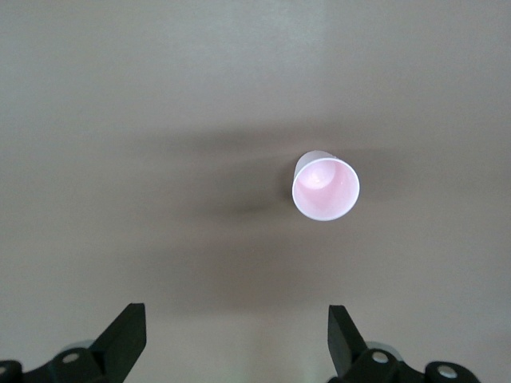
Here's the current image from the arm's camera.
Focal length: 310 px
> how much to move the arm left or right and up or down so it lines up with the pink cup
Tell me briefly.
Just 104 mm to the right and 55 mm up.
